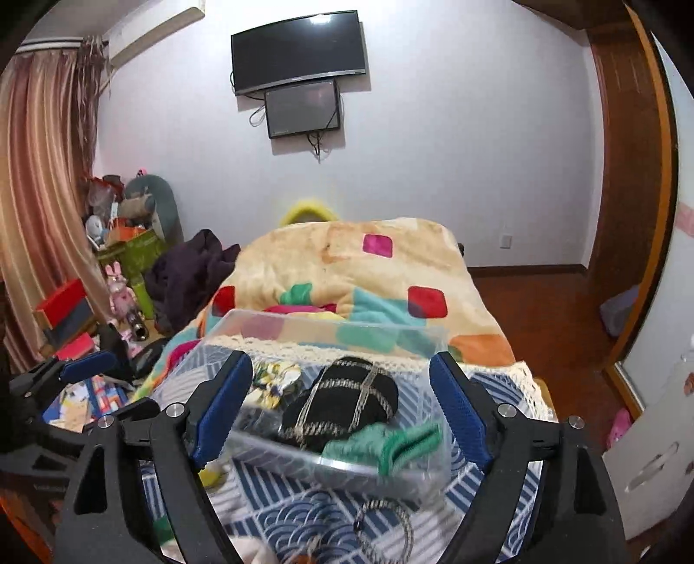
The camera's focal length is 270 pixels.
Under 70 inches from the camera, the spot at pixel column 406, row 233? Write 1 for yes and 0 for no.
1

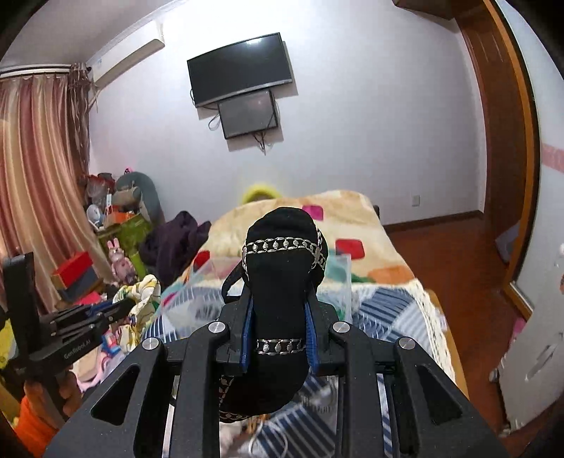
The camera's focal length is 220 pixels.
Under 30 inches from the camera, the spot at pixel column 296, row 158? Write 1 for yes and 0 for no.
0

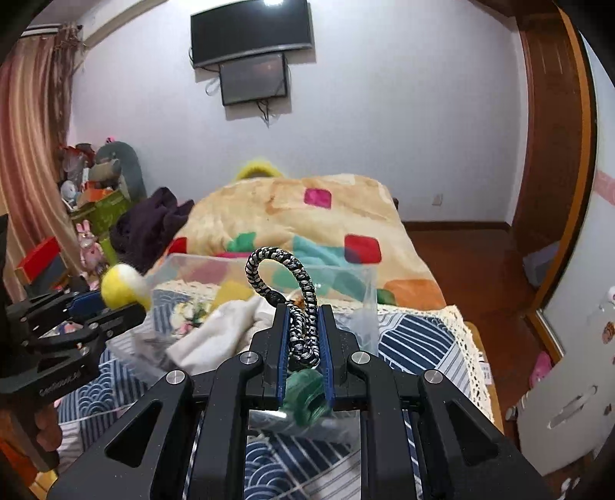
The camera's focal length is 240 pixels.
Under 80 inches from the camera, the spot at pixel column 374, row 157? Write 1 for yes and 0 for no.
1

